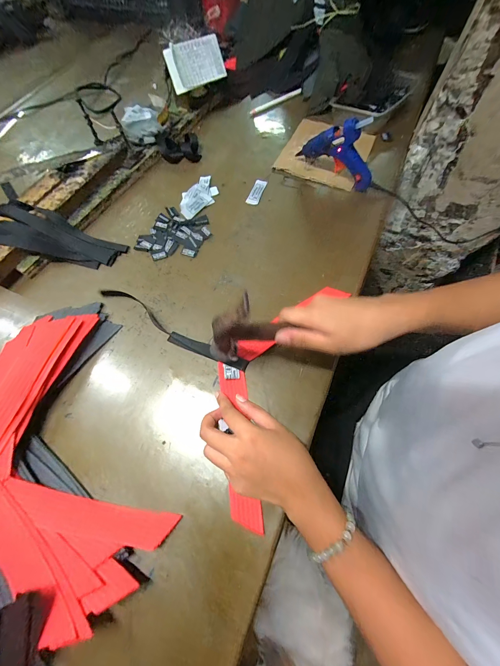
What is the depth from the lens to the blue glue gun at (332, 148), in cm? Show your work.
Opposite edges: (295, 155), (372, 118)
Real span across the line of sight ~ 14.2 cm
Span in the image = sqrt((372 - 295)**2 + (155 - 118)**2) = 85 px
Focal length ~ 270 px
Distance = focal length * real span / span in the image = 270 * 14.2 / 85 = 45.1 cm
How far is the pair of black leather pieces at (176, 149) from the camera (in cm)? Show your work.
Opposite edges: (156, 145), (199, 145)
Real span across the line of sight ~ 8.3 cm
Span in the image = 199 - 156 = 43 px
Distance = focal length * real span / span in the image = 270 * 8.3 / 43 = 52.1 cm
